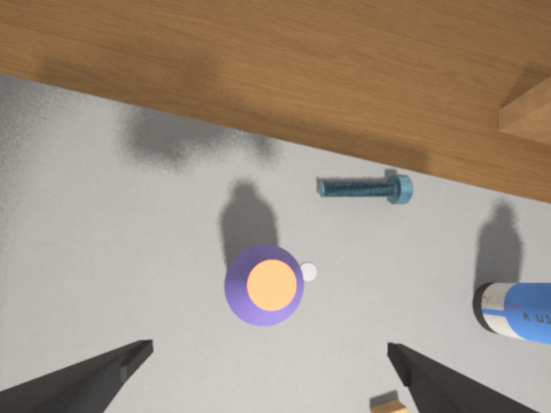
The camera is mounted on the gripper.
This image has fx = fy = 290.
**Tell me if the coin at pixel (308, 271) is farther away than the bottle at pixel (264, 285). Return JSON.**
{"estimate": true}

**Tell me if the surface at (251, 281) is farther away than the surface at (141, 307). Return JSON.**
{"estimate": false}

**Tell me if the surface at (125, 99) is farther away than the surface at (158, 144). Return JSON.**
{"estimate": true}

